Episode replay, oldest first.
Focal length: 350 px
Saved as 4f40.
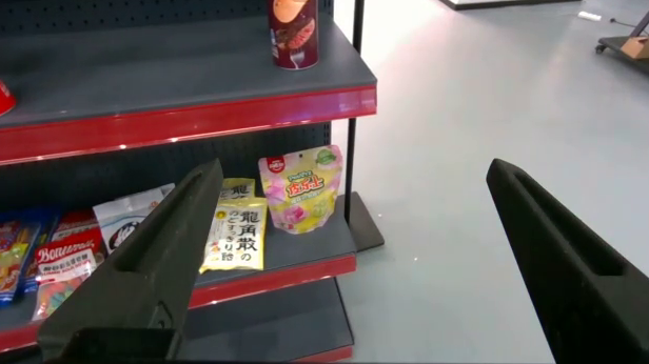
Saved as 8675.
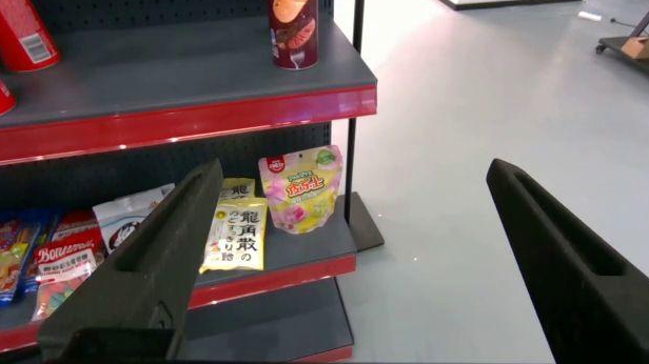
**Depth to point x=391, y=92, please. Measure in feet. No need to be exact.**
Around 8 feet.

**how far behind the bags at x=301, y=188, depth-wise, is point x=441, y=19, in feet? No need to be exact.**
Around 8 feet.

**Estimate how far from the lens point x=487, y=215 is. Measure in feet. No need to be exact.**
Around 5 feet.

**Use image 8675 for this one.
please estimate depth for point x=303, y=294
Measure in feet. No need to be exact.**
Around 4 feet.

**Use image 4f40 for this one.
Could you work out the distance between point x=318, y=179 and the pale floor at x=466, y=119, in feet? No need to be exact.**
Around 6 feet.

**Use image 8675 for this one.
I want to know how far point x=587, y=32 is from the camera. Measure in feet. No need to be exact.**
Around 11 feet.

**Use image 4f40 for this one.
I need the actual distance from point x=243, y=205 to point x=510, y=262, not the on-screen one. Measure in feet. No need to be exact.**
Around 4 feet.

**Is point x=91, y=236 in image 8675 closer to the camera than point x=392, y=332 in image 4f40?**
Yep.

